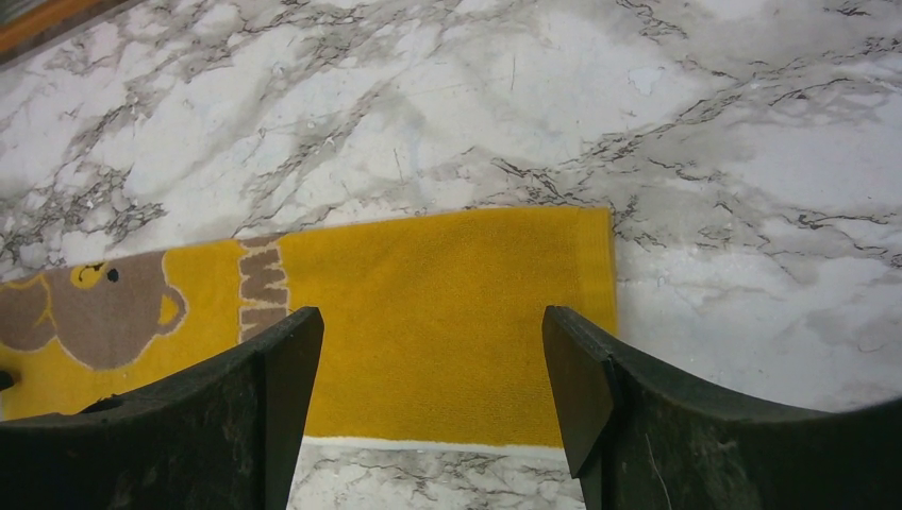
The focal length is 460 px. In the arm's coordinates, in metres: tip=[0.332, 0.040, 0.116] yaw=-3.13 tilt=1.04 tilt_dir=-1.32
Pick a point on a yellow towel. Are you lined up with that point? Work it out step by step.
Yellow towel: pixel (433, 287)
Spot straight below the gripper: (511, 314)
Error right in the image ≈ -0.043 m
Error up in the image ≈ 0.014 m
Image right, in the arm's axes = (cos(yaw), sin(yaw)) = (cos(-3.13), sin(-3.13)) = (-1.000, -0.012)
Image up, in the arm's axes = (-sin(yaw), cos(yaw)) = (0.012, -1.000)
Move = error right · image right + error up · image up = -0.043 · (-1.000, -0.012) + 0.014 · (0.012, -1.000) = (0.043, -0.013) m
New position = tip + move = (0.332, 0.040) + (0.043, -0.013) = (0.375, 0.027) m
Length of the move = √(0.043² + (-0.013)²) = 0.045 m
Lined up (within 0.02 m)? 0.045 ≥ 0.02, so no
